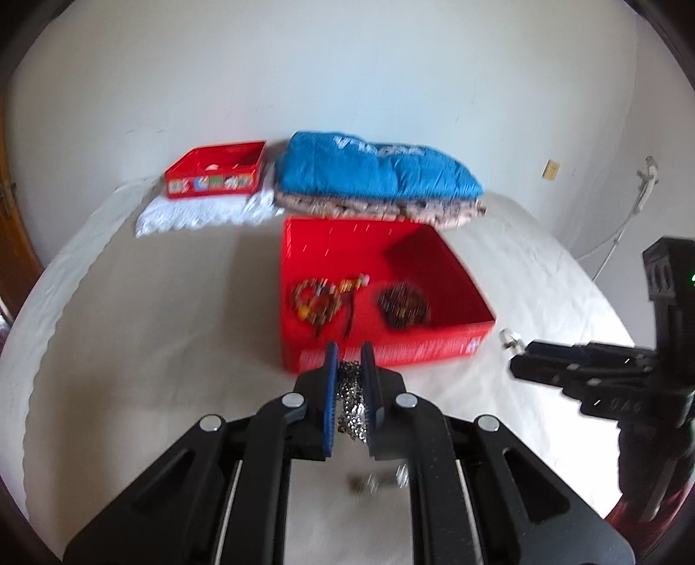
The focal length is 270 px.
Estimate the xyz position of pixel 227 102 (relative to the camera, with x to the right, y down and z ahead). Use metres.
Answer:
(-0.340, -0.514, 0.562)

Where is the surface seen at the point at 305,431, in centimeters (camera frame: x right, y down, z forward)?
(-1.3, 4.3, 7.0)

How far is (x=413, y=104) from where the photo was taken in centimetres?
64.6

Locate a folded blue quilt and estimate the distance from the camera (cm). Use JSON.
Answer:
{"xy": [373, 170], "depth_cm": 52.0}

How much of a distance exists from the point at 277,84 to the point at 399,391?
0.783 meters

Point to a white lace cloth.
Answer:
(195, 214)

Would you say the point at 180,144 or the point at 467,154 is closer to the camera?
the point at 180,144

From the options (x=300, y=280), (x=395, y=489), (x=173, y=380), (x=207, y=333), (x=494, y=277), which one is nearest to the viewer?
(x=395, y=489)

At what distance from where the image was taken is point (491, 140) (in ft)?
2.424

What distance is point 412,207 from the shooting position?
0.544 metres

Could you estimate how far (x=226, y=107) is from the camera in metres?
0.570

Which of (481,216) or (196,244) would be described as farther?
(481,216)

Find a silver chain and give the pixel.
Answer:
[353,401]

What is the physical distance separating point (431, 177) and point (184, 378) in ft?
1.894

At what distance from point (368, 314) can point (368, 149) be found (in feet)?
1.384

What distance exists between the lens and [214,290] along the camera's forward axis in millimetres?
351

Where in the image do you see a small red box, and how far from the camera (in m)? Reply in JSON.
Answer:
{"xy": [216, 172], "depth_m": 0.486}

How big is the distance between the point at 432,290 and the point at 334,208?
10.28 inches

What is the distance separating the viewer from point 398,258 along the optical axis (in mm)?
460

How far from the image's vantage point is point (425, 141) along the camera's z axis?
2.406ft

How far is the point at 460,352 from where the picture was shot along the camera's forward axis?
30.7cm
